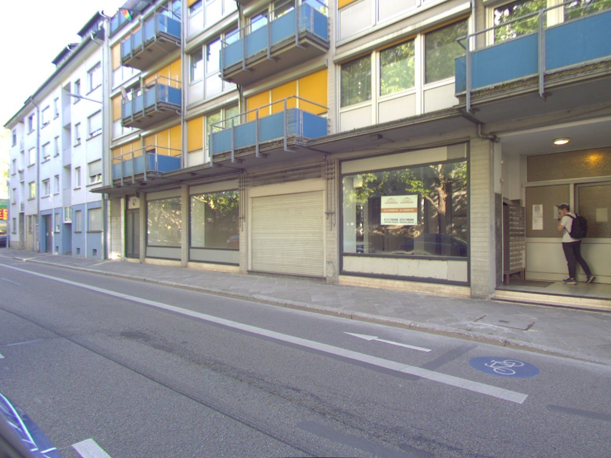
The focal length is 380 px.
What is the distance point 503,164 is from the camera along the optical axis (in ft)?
26.8

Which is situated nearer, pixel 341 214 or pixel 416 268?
pixel 416 268

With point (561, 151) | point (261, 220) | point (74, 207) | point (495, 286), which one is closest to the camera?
point (495, 286)

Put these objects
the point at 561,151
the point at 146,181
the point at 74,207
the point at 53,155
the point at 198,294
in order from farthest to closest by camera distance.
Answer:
the point at 53,155 > the point at 74,207 > the point at 146,181 > the point at 198,294 > the point at 561,151

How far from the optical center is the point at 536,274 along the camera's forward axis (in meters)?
9.18

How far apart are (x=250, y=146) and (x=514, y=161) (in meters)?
6.96

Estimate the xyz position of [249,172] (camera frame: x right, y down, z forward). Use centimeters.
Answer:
(-187, -187, 1298)

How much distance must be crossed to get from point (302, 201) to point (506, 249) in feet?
18.7

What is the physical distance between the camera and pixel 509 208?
26.8 feet

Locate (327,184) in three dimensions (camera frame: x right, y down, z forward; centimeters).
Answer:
(63, -120, 1054)

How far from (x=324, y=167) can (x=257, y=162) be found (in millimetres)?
2249

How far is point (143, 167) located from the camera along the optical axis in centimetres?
1544

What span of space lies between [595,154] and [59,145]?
104 feet

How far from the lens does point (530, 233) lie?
929cm

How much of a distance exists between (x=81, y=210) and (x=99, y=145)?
4.76m

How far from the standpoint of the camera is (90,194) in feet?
77.6

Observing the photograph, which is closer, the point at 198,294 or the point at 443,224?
the point at 198,294

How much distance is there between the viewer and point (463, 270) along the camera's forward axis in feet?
26.5

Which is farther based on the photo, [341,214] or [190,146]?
[190,146]

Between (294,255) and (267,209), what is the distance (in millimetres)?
1872

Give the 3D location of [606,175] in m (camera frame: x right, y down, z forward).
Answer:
(6.70, -1.16, 8.22)

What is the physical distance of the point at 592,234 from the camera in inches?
332

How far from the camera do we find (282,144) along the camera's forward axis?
32.2 feet
